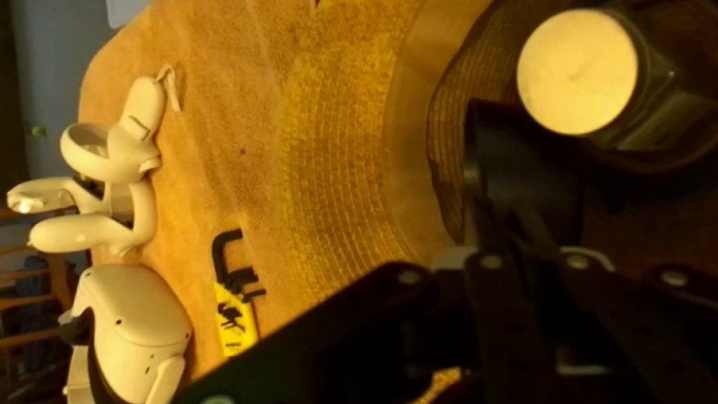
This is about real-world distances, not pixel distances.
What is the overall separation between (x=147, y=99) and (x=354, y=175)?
1.462 feet

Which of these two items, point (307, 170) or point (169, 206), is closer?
point (307, 170)

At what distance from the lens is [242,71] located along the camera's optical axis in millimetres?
541

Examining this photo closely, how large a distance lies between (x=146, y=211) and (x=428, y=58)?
20.62 inches

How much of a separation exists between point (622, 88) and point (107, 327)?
58.4 cm

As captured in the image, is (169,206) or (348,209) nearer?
(348,209)

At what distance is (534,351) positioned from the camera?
9.1cm

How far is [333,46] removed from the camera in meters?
0.29

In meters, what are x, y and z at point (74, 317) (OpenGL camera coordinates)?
(-0.322, -0.130, -0.690)

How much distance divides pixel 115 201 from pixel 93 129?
94 millimetres

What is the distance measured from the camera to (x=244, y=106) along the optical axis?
543 mm

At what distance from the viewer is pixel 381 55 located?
0.923 ft

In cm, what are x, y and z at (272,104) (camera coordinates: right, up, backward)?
(-7.5, 8.5, -51.0)

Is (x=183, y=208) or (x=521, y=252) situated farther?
(x=183, y=208)

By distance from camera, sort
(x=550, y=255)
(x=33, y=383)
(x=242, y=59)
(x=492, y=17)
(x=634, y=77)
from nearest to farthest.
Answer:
(x=550, y=255)
(x=634, y=77)
(x=492, y=17)
(x=242, y=59)
(x=33, y=383)

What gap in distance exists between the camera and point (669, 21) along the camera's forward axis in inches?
10.03

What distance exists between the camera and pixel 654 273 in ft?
0.39

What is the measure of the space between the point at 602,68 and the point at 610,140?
31mm

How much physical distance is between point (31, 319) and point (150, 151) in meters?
2.09

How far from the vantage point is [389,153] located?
0.959 ft

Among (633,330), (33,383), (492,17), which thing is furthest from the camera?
(33,383)

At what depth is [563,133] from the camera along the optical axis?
0.20 m

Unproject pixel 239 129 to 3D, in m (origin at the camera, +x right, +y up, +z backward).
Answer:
(-0.112, 0.069, -0.554)
